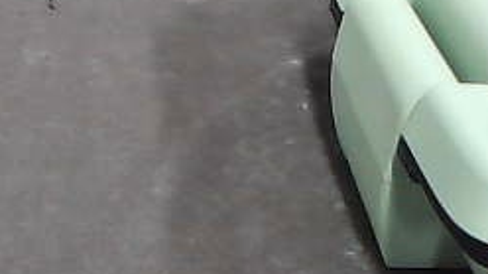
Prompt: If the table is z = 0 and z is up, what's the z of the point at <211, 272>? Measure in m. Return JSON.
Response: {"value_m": 0.000}

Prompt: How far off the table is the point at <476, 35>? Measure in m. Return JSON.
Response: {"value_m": 0.081}

